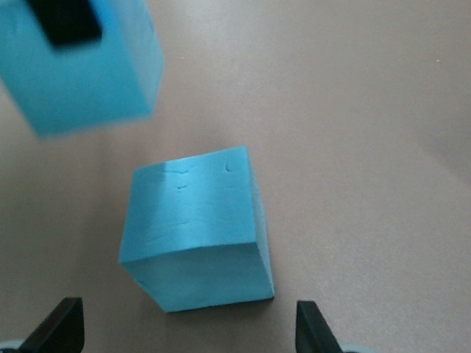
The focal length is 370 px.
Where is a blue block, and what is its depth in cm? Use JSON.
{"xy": [194, 249], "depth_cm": 15.5}
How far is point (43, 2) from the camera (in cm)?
14.0
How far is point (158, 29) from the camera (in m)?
0.431
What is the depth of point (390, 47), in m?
0.305
